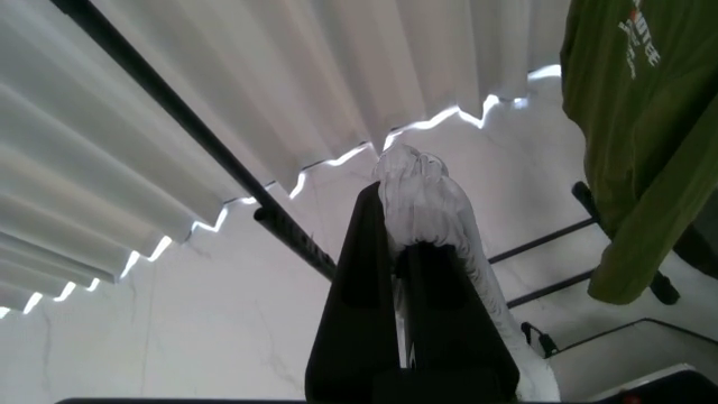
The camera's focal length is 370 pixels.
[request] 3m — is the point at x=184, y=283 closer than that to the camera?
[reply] yes
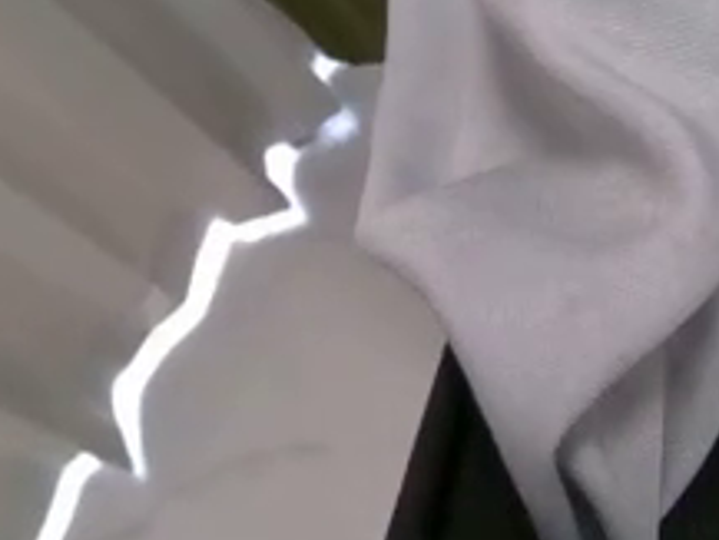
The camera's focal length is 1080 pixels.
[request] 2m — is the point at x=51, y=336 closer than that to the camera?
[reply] yes
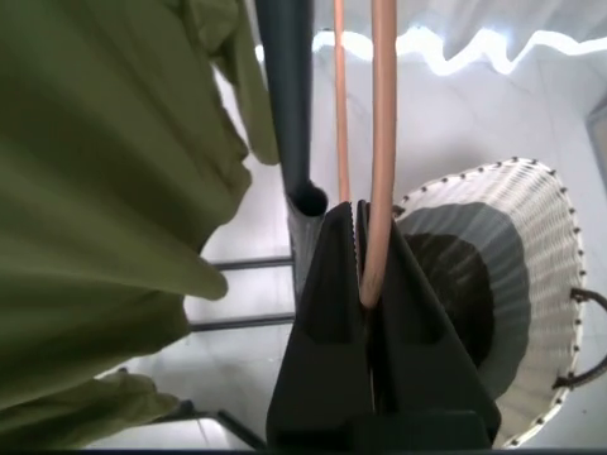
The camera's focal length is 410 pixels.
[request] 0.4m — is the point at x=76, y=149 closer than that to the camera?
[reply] yes
